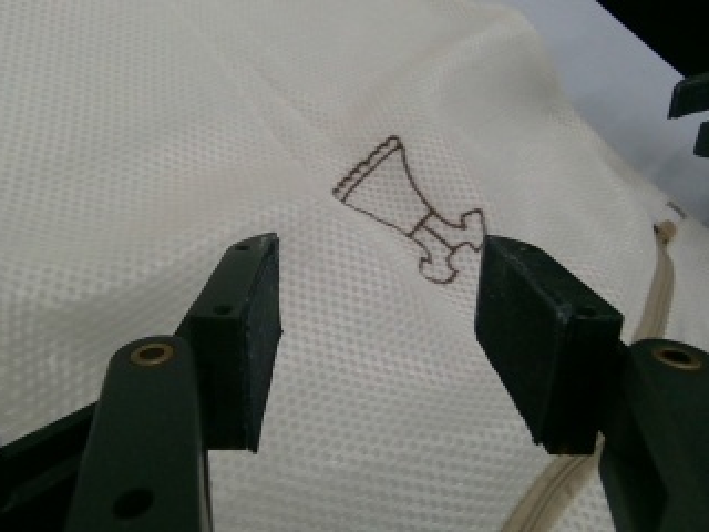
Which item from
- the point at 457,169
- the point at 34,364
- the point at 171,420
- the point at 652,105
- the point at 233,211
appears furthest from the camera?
the point at 652,105

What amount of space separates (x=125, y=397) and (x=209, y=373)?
0.017 meters

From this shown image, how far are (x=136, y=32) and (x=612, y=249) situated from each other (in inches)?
11.26

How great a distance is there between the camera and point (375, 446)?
17.5 cm

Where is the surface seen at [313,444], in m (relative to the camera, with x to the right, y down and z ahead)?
(-0.015, 0.063, 0.169)

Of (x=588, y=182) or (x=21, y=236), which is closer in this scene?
(x=21, y=236)

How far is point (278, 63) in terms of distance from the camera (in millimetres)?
259

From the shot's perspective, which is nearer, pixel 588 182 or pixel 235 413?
pixel 235 413

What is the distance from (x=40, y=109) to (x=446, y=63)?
21.5 cm

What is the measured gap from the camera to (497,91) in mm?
304

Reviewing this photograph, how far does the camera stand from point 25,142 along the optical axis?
0.607 feet

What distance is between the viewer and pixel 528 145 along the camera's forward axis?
1.005 ft

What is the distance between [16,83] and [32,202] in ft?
0.201

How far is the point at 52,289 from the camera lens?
15.7 centimetres

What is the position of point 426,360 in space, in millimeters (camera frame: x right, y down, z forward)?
(29, 39, 200)

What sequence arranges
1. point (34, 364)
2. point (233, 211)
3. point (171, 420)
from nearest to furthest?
1. point (171, 420)
2. point (34, 364)
3. point (233, 211)

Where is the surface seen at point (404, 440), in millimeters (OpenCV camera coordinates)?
(18, 65, 180)

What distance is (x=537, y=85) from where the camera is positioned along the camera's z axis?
0.323m

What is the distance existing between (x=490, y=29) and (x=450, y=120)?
89 millimetres

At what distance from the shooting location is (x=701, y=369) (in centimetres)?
7.3

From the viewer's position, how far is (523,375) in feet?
0.298

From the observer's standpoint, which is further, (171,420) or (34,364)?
(34,364)

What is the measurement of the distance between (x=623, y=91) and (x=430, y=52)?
209 mm
